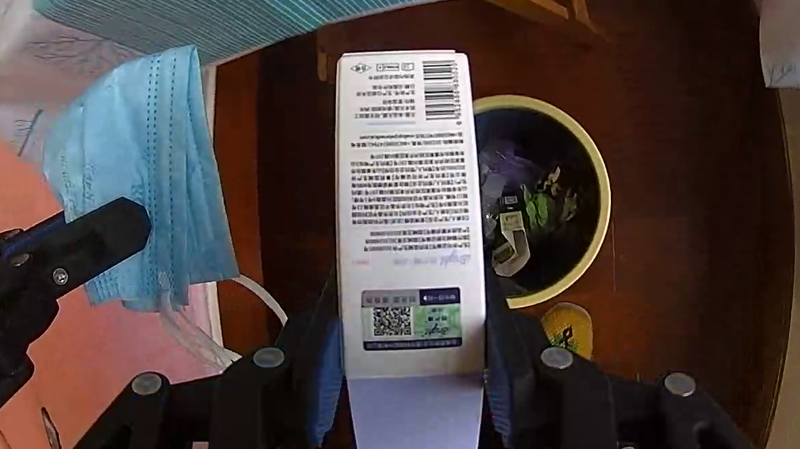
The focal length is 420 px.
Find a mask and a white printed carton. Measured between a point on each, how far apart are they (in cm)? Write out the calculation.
Mask: pixel (154, 172), depth ≈ 12.5 cm
White printed carton: pixel (409, 186), depth ≈ 10.7 cm
Difference across the image ≈ 8.8 cm
Depth difference = 12.5 - 10.7 = 1.8 cm
Straight-line distance = √(difference across the image² + depth difference²) = √(8.8² + 1.8²) = 9.0 cm
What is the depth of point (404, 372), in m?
0.10
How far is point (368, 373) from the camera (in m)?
0.10
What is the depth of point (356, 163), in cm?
10.8
